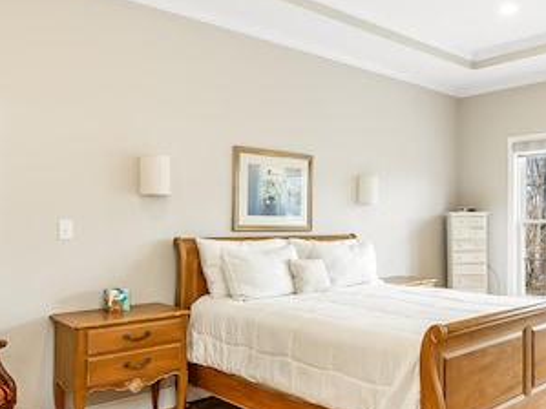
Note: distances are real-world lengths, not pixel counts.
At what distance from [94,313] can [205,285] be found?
2.35ft

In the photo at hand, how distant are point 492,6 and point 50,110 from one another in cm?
297

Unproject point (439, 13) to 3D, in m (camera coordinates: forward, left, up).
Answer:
(4.11, -1.26, 1.44)

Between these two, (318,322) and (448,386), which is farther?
(318,322)

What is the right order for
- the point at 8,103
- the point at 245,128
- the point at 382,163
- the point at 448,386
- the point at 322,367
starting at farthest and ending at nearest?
the point at 382,163, the point at 245,128, the point at 8,103, the point at 322,367, the point at 448,386

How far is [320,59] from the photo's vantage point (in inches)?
186

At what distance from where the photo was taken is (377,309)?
3102 mm

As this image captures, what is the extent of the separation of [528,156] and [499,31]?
4.84 ft

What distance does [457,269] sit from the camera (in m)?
5.35

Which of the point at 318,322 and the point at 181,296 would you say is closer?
the point at 318,322

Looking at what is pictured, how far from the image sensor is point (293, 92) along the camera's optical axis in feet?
14.9

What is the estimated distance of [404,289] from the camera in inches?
156

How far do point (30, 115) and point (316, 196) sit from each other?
6.88 ft

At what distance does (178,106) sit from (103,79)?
19.1 inches

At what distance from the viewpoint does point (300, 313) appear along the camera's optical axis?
9.99ft

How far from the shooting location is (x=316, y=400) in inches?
104

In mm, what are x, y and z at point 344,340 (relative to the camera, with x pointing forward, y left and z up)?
(2566, -338, -633)

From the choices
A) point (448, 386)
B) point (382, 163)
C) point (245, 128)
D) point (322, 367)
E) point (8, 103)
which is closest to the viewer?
point (448, 386)

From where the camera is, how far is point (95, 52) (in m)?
3.71

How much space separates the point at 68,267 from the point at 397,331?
81.7 inches

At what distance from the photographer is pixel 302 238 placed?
4479 mm

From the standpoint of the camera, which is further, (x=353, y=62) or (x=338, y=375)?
(x=353, y=62)

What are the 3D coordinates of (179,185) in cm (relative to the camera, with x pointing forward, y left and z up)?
(400, 59, 12)
